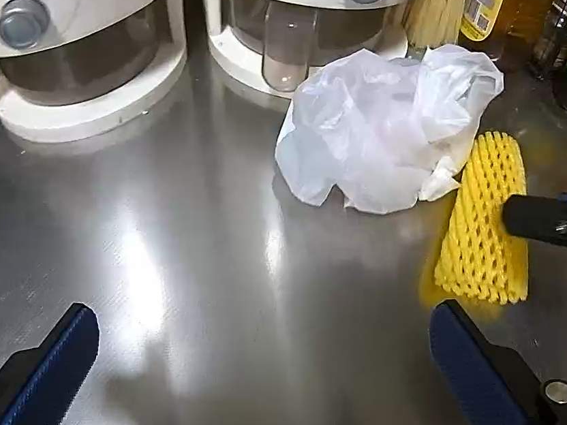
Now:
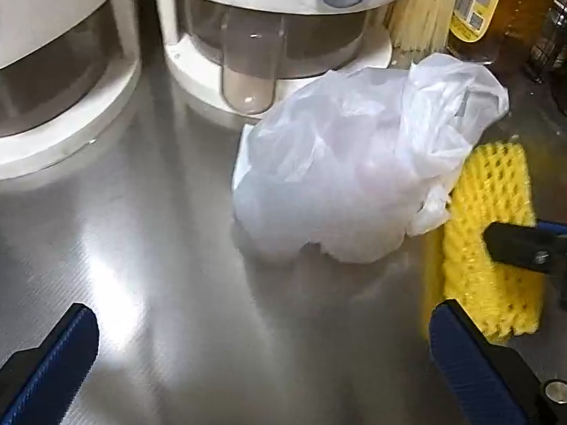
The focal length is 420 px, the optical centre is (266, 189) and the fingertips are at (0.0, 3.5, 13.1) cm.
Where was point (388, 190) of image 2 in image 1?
[402, 147]
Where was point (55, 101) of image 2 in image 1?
[111, 77]
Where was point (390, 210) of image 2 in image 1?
[404, 167]
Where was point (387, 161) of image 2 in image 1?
[402, 122]
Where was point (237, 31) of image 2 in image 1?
[277, 21]
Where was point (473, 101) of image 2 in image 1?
[477, 84]
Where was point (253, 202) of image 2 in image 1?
[291, 149]
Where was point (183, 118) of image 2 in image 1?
[221, 102]
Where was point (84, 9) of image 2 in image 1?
out of view
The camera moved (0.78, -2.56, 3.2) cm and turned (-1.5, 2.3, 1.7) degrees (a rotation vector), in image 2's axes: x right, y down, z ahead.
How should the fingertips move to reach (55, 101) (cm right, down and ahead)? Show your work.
Match in image 1: (111, 77)
Lens distortion: too large to triangulate
Depth by eye ≈ 20.6 cm
Right of the camera ≈ -11.6 cm
Down from the camera ≈ -4.8 cm
From the fingertips = (right, down, depth) - fingertips = (-11.6, -4.8, 20.6) - (0.0, 3.5, 13.1) = (-11.6, -8.3, 7.5) cm
Between the fingers? no
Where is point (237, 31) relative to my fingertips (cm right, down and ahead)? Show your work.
Match in image 1: (277, 21)
Lens distortion: too large to triangulate
Depth by eye ≈ 19.3 cm
Right of the camera ≈ -1.4 cm
Down from the camera ≈ -7.7 cm
From the fingertips = (right, down, depth) - fingertips = (-1.4, -7.7, 19.3) - (0.0, 3.5, 13.1) = (-1.4, -11.2, 6.2) cm
Between the fingers? no
